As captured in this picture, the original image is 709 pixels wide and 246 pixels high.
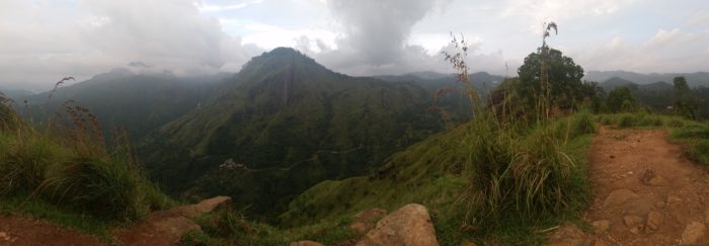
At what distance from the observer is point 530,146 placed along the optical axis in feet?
17.3

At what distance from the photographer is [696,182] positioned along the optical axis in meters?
5.16

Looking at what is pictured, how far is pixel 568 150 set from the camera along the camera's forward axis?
722 cm

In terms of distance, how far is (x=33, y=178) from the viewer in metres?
5.55

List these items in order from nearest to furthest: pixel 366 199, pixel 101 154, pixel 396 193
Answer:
pixel 101 154
pixel 396 193
pixel 366 199

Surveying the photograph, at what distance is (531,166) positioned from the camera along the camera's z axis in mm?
4895

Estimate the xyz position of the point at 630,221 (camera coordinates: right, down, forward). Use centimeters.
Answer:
(362, 129, 461)

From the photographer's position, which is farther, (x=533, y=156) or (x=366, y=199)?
(x=366, y=199)

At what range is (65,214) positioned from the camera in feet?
16.8

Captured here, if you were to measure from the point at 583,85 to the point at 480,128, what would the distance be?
33.1 meters

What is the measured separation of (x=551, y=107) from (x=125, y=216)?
25.4ft

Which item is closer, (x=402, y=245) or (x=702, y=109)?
(x=402, y=245)

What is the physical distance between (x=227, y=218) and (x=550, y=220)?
5.20 m

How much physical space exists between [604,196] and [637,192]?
17.3 inches

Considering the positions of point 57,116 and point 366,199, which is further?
point 366,199

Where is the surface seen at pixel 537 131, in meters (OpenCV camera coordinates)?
(2.79, 0.12, 5.37)

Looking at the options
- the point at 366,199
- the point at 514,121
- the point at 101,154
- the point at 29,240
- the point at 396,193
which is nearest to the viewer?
the point at 29,240

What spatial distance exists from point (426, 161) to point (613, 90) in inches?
1501

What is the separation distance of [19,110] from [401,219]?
735cm

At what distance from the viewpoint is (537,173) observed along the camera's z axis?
4883mm

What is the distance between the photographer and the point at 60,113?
573cm

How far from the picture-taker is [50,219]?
4969 mm

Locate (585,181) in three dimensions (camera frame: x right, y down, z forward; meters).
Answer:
(3.78, 0.96, 5.74)
